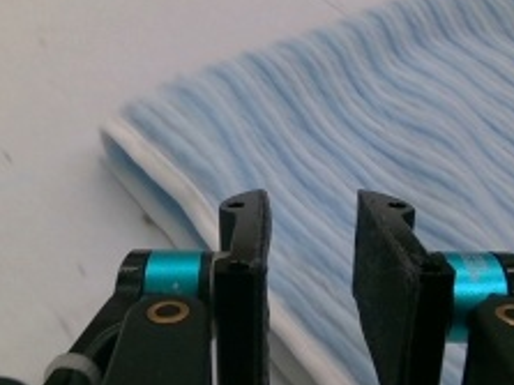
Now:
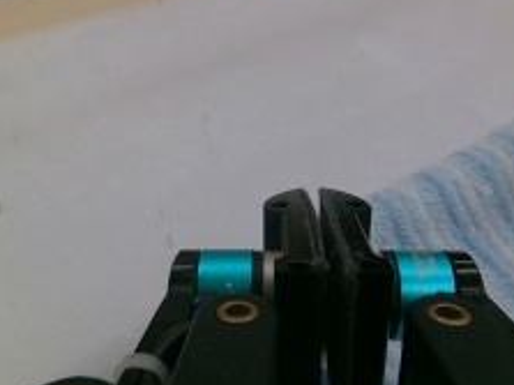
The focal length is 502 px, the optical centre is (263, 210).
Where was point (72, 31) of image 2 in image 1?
out of view
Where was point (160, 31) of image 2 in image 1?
out of view
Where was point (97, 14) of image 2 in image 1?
out of view
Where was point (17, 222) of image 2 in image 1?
out of view
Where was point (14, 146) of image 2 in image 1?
out of view
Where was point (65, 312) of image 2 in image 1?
out of view
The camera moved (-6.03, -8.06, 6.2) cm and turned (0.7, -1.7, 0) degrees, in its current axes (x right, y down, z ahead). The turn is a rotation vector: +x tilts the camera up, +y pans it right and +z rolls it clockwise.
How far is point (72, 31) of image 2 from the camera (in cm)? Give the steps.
Same point in image 1: out of view, so can't triangulate
Estimated depth ≈ 23.3 cm
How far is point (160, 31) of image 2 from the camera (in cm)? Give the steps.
Same point in image 1: out of view, so can't triangulate
Estimated depth ≈ 24.1 cm
